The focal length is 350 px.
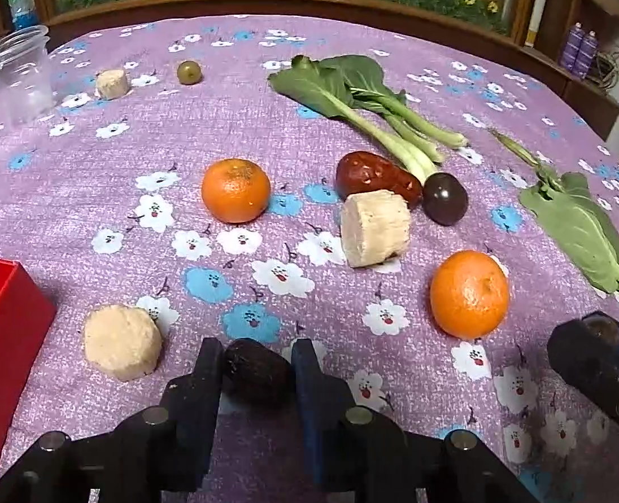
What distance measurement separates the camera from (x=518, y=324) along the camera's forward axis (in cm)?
14.9

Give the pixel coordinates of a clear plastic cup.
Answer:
(18, 73)

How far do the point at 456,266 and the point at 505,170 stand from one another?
6.71 inches

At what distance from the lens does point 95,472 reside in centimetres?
5.6

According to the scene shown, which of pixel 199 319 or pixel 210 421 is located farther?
pixel 199 319

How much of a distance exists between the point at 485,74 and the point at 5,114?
2.078 ft

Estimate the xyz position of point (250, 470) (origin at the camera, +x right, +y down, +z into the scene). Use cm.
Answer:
(-1.7, 7.3, 9.8)

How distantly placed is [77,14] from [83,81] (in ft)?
3.308

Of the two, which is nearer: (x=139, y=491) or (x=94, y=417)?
(x=139, y=491)

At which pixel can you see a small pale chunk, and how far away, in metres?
(111, 82), 0.248 metres

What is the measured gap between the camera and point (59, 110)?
0.243 m

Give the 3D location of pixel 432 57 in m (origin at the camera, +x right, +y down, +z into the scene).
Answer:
(0.189, -0.280, 0.429)

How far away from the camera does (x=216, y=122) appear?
0.234m

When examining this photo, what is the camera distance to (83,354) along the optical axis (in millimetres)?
114

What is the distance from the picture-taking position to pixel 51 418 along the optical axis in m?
0.093

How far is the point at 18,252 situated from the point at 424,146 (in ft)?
0.862

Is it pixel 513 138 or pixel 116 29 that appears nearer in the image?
pixel 513 138

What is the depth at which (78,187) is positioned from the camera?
177 millimetres

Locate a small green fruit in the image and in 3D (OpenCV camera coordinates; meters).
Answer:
[189, 71], at (-0.104, -0.166, 0.273)

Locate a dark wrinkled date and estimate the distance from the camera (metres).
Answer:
[257, 379], 0.108 metres

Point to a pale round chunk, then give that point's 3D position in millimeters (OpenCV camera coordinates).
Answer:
(121, 342), at (-64, 32, 104)

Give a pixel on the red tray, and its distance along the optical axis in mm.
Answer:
(21, 284), 99 mm

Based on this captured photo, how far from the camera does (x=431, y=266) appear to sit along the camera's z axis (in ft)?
0.545
